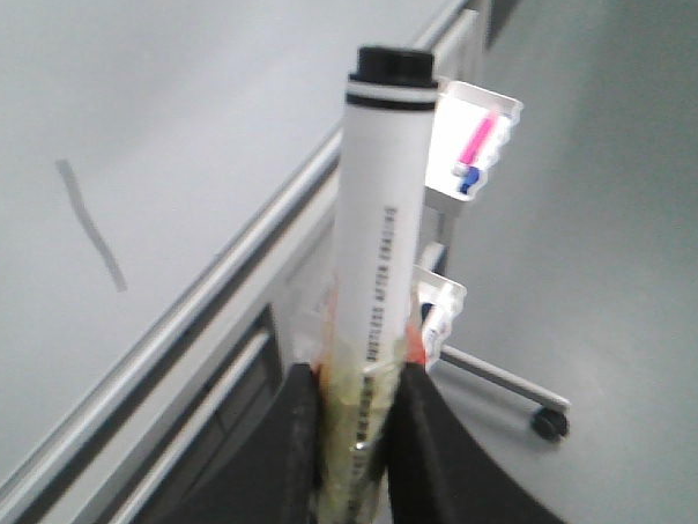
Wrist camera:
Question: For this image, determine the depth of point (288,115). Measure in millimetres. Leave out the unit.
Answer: 335

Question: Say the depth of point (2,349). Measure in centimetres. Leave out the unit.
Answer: 21.3

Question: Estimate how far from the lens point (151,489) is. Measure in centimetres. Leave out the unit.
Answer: 35.9

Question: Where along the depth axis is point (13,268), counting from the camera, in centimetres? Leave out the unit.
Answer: 20.4

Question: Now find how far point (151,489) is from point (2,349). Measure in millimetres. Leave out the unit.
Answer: 181

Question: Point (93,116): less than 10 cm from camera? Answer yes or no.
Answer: no

